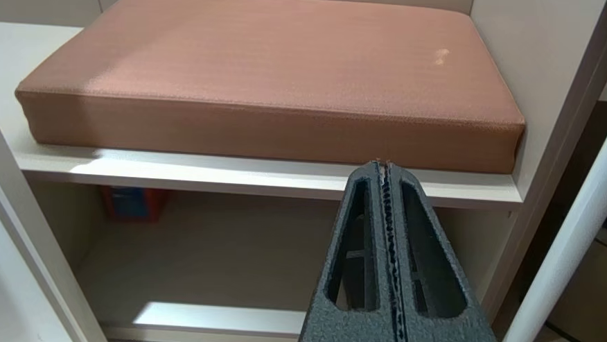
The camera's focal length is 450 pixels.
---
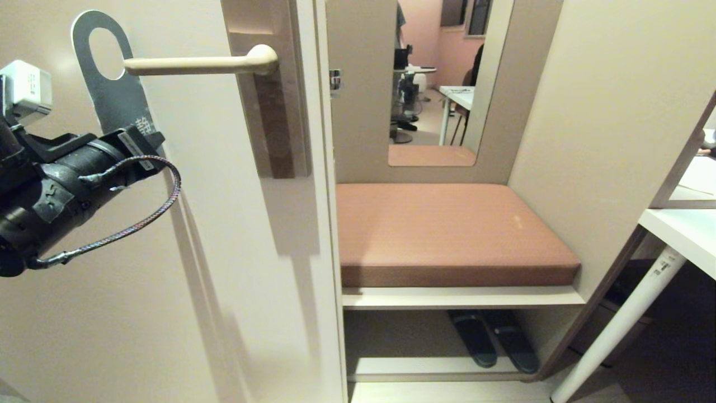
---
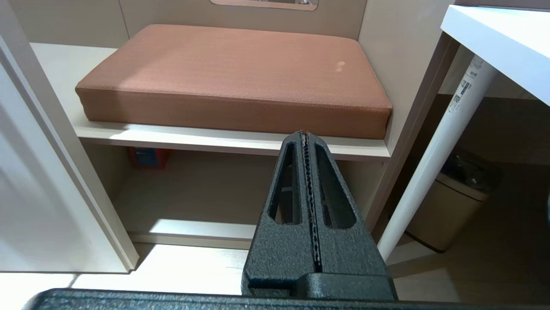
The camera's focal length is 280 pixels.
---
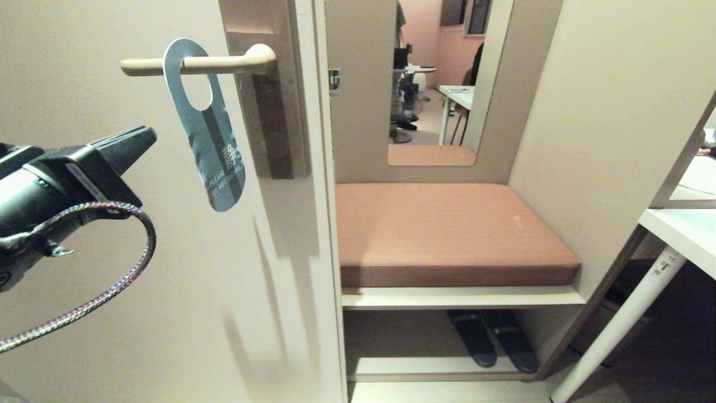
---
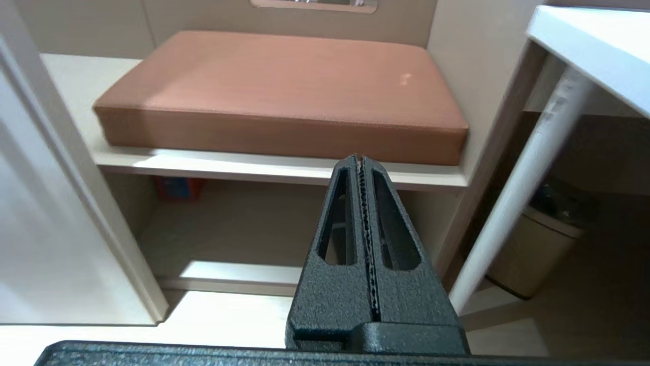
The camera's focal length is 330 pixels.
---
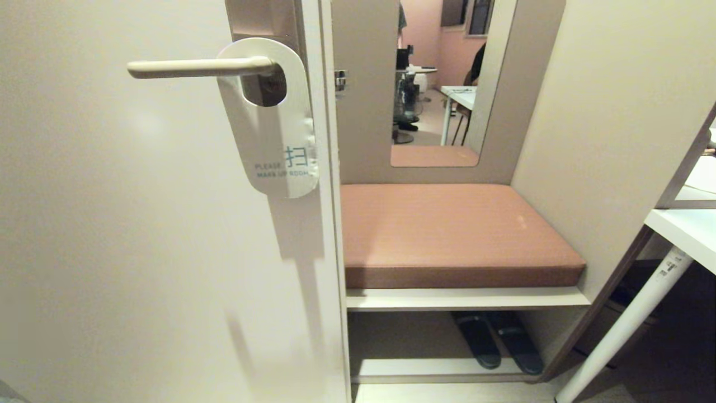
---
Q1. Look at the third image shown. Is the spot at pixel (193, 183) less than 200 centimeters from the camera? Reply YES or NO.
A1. YES

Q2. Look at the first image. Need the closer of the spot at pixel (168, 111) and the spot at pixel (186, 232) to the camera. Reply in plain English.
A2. Checking the spot at pixel (168, 111) against the spot at pixel (186, 232), the one with less depth is the spot at pixel (168, 111).

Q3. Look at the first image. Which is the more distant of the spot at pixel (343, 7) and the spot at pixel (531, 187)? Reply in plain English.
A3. Comparing how far the spot at pixel (343, 7) and the spot at pixel (531, 187) are from the camera, the farther is the spot at pixel (343, 7).

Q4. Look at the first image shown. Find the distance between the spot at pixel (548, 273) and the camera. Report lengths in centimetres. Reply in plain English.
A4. The spot at pixel (548, 273) has a depth from the camera of 56.0 centimeters.

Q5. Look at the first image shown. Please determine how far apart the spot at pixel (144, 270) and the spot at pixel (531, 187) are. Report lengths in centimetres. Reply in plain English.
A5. The distance from the spot at pixel (144, 270) to the spot at pixel (531, 187) is 75.7 centimeters.

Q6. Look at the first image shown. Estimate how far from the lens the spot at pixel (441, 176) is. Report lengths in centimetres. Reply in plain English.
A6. Along the camera's viewing axis, the spot at pixel (441, 176) is 62.3 centimeters out.

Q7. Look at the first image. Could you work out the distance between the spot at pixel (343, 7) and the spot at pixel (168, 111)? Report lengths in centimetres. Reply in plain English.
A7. Straight-line distance, the spot at pixel (343, 7) to the spot at pixel (168, 111): 44.5 centimeters.

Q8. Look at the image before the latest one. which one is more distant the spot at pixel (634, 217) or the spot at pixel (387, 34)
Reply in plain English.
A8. Looking at the spot at pixel (634, 217) and the spot at pixel (387, 34), the one further back is the spot at pixel (634, 217).

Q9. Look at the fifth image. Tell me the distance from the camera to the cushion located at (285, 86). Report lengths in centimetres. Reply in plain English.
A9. The distance from the camera to the cushion located at (285, 86) is 65.6 centimeters.

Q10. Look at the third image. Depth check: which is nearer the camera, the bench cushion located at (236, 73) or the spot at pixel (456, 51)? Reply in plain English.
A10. Measured from the camera, the closer of the bench cushion located at (236, 73) and the spot at pixel (456, 51) is the spot at pixel (456, 51).

